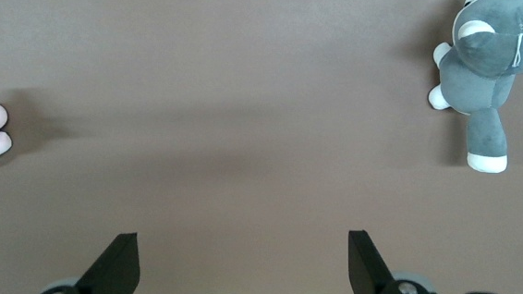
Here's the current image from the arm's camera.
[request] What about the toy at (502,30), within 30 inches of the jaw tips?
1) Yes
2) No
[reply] 1
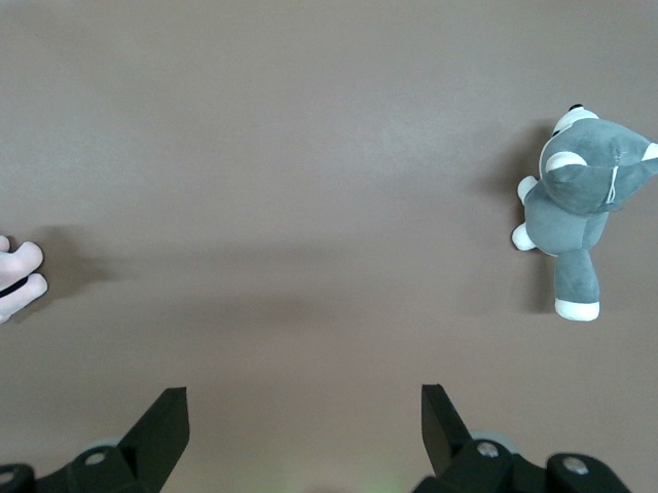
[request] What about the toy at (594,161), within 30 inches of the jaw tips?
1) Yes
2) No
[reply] 1
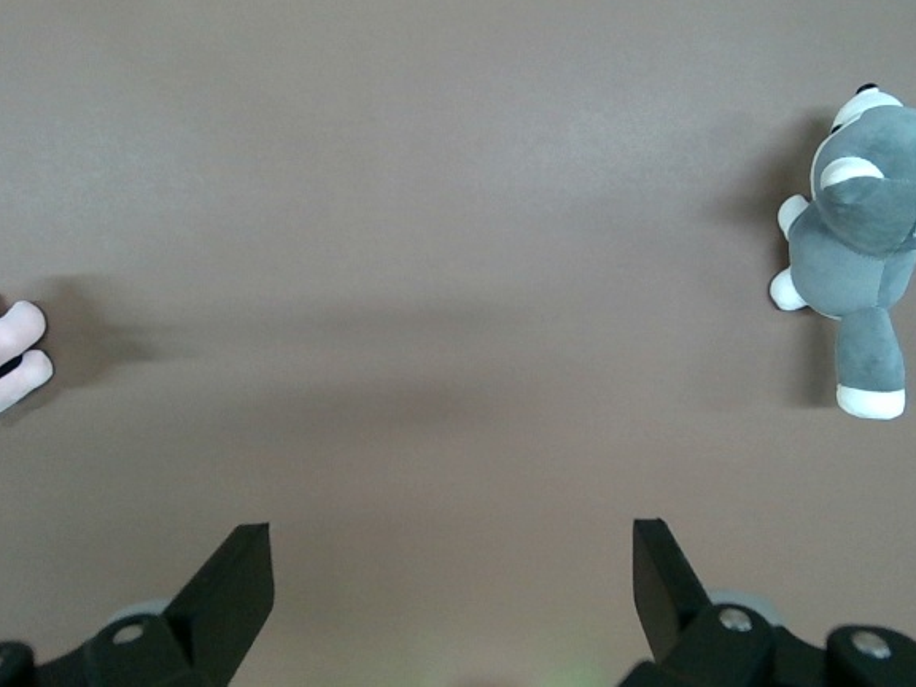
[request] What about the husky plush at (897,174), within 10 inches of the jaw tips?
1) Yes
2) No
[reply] 2
